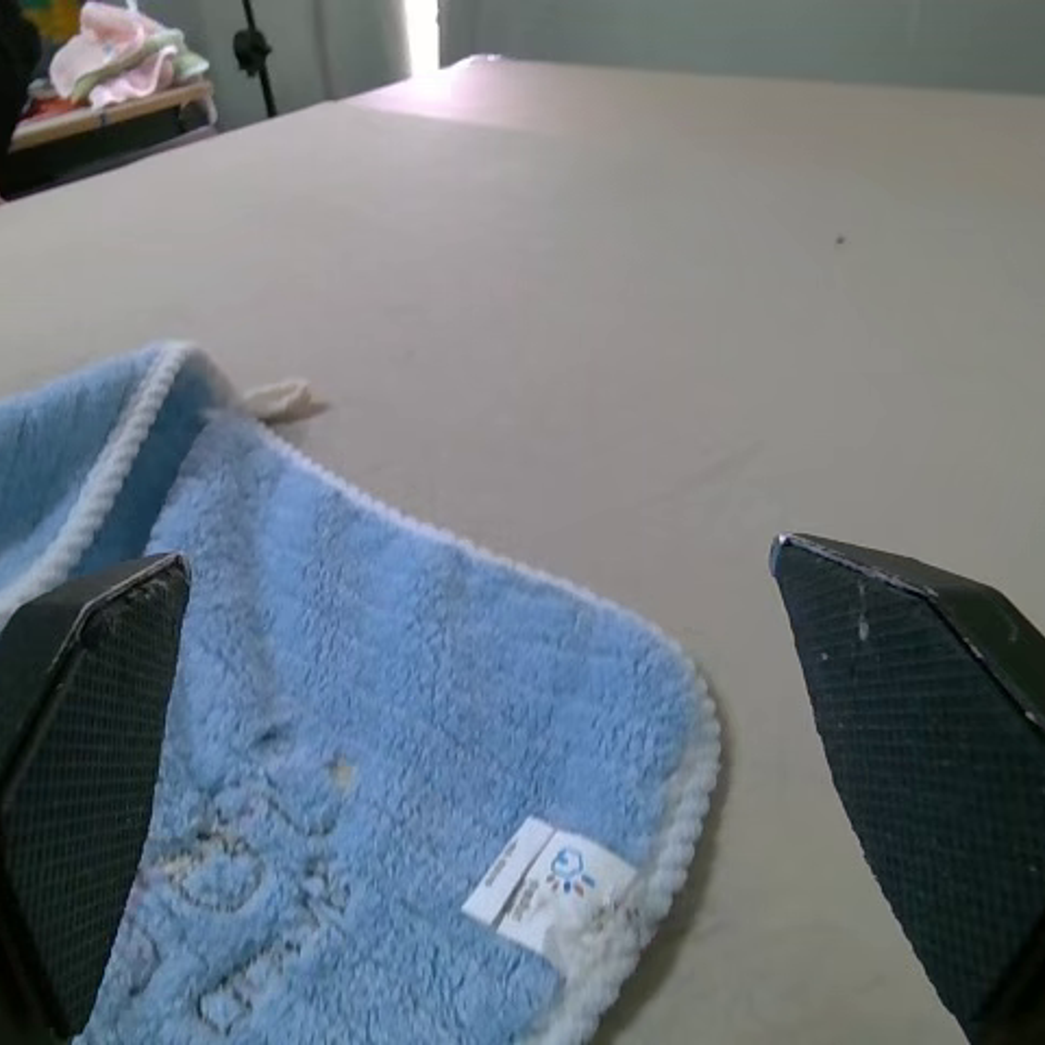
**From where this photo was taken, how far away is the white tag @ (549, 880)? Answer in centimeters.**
15 cm

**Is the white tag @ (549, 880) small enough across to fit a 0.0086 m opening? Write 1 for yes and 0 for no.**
0

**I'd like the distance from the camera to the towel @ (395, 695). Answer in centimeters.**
20 cm

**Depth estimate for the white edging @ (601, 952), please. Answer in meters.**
0.14 m

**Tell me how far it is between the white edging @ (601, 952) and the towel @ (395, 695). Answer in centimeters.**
7 cm

